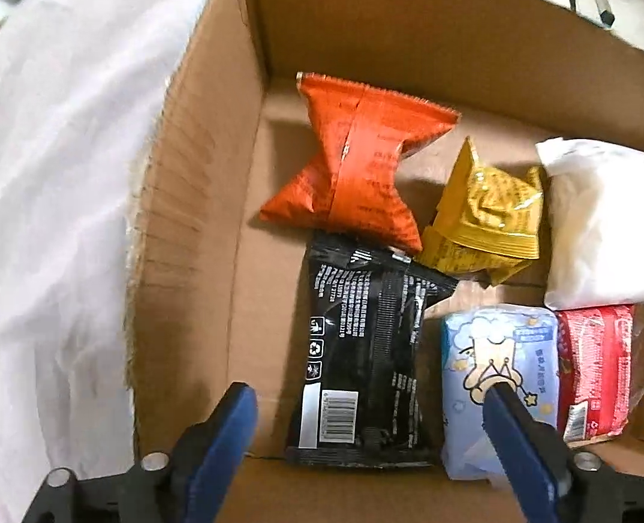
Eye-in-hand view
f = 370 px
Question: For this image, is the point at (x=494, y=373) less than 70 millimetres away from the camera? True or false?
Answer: false

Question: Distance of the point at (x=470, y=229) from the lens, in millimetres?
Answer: 170

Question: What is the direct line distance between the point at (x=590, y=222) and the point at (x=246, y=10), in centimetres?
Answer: 21.1

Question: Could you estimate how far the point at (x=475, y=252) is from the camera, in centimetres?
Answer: 17.7

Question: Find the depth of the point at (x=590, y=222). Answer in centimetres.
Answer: 16.4

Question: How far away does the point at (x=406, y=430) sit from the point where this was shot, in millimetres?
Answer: 178

